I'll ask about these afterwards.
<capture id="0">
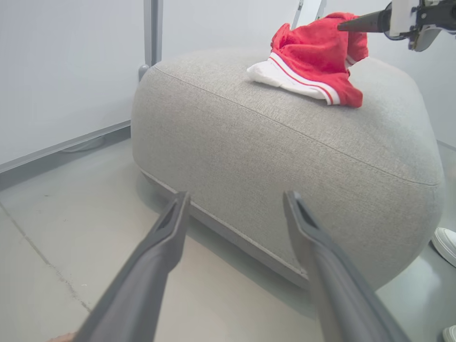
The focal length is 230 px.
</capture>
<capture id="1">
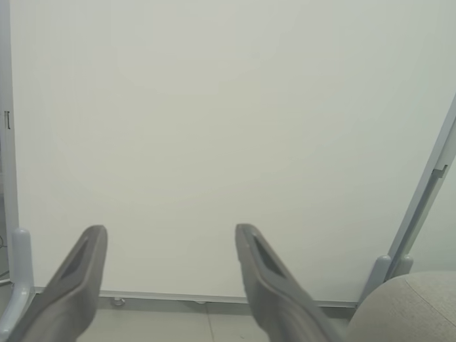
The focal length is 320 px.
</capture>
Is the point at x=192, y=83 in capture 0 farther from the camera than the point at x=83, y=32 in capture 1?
No.
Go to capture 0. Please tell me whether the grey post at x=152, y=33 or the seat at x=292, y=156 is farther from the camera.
The grey post.
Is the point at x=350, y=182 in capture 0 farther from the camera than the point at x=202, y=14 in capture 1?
No.
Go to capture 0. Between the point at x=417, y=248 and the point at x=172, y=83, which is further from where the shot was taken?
The point at x=172, y=83.
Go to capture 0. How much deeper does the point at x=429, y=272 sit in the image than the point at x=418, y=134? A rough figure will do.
Around 24 centimetres.
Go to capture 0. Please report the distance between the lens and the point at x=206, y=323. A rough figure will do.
Around 42 centimetres.
